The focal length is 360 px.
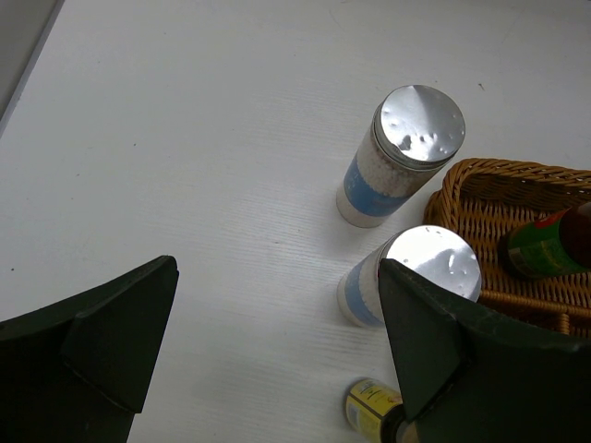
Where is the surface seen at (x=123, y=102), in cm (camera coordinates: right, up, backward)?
(-18.1, 13.4, -39.5)

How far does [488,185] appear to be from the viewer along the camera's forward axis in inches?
13.58

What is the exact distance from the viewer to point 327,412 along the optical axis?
1.032 ft

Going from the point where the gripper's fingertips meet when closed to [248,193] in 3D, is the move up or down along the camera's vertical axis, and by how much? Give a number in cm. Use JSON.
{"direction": "up", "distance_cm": 4.9}

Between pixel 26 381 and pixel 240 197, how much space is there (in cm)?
30.7

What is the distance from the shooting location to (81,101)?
0.39 meters

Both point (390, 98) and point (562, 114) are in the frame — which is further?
point (562, 114)

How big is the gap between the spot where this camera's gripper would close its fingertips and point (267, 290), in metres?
0.20

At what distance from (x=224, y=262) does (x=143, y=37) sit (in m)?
0.29

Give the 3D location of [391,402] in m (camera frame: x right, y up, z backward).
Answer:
(0.067, -0.116, -0.235)

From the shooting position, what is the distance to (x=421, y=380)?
101mm

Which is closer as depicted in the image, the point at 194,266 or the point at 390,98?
the point at 390,98

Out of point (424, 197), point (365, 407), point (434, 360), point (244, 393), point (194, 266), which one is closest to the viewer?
point (434, 360)

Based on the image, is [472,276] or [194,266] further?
[194,266]

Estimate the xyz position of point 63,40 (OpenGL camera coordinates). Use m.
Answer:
(-0.262, 0.215, -0.416)

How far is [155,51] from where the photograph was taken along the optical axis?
41.7 cm

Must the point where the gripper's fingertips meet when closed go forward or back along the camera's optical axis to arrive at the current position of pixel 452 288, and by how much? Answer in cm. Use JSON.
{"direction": "forward", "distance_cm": 5.2}

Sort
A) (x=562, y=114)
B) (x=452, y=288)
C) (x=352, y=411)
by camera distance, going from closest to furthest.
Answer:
(x=452, y=288), (x=352, y=411), (x=562, y=114)

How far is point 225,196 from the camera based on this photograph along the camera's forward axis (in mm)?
368

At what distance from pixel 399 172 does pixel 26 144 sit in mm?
377

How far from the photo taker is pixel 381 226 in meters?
0.37

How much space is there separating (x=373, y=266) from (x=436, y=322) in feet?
0.45

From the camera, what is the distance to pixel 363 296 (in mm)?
253

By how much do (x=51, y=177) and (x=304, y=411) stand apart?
0.34m

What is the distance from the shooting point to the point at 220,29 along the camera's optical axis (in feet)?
1.41

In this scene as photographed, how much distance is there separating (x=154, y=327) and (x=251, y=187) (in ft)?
0.84

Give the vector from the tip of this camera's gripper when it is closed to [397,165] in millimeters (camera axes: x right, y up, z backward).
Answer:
(77, 56, -88)
